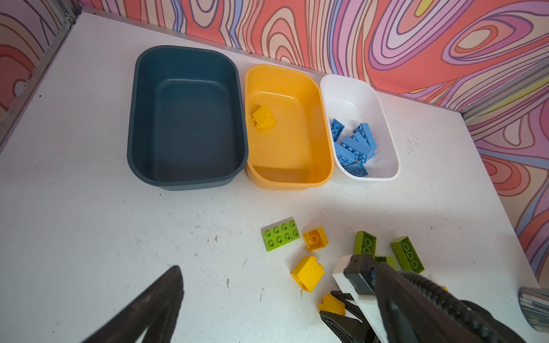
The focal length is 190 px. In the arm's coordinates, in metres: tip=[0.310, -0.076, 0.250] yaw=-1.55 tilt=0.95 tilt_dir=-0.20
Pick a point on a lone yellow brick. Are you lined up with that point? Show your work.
Lone yellow brick: at (263, 116)
Where the gripper would land, going straight down: (228, 272)
Error right in the image ≈ 0.040 m
Error up in the image ≈ 0.263 m
Image right, in the arm's axes = (cos(yaw), sin(yaw)) = (cos(-1.55), sin(-1.55)) = (0.021, -1.000)
Image up, in the arm's axes = (-sin(yaw), cos(yaw)) = (1.000, 0.021)
Move = error right × image right + error up × image up = 0.040 × (0.021, -1.000) + 0.263 × (1.000, 0.021) = (0.264, -0.034) m
Goal = tip + move = (0.310, -0.076) + (0.264, -0.034) = (0.574, -0.110) m
Length of the move = √(0.264² + (-0.034)²) = 0.266 m
Lined up (within 0.02 m)? 0.266 ≥ 0.02, so no
